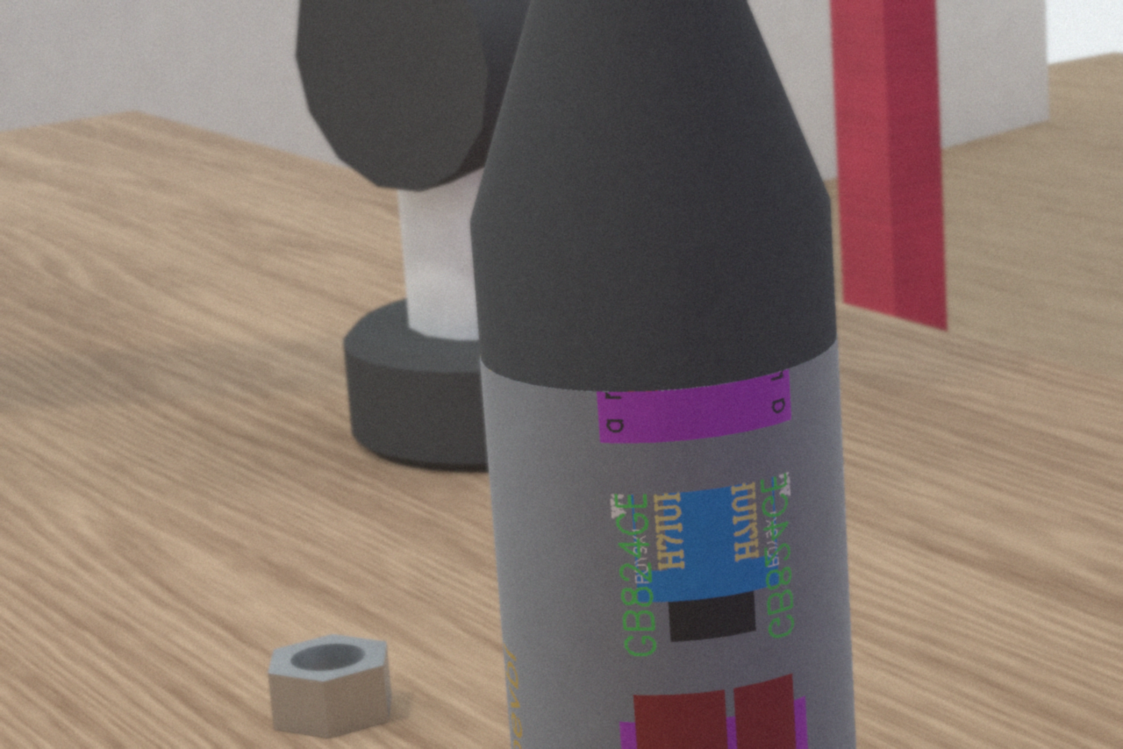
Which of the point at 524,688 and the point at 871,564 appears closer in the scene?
the point at 524,688

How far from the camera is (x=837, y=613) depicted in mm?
466

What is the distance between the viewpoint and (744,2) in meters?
0.448

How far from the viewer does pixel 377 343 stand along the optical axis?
806mm

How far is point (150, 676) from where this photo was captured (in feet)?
2.151

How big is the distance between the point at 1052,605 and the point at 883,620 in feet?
0.133

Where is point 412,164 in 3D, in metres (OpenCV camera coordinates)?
(-0.042, -0.059, 0.781)

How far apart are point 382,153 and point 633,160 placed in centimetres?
36.0

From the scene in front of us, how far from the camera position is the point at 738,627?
450 millimetres

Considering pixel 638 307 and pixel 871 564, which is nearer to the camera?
pixel 638 307

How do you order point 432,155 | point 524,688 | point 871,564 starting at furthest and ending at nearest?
point 432,155, point 871,564, point 524,688

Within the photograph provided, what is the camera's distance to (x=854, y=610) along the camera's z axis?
665 mm

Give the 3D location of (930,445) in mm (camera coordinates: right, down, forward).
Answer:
(105, 20, 791)

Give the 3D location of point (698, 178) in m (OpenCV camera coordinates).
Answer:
(0.021, -0.031, 0.434)

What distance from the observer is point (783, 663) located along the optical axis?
456 millimetres

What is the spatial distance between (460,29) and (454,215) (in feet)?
0.200

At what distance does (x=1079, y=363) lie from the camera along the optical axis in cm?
405.6

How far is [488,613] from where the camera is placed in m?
0.681

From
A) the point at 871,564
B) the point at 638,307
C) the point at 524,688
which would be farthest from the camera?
the point at 871,564

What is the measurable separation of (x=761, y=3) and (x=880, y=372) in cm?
446.9

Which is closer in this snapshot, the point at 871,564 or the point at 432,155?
the point at 871,564

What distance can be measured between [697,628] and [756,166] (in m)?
0.075

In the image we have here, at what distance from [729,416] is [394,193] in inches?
30.33
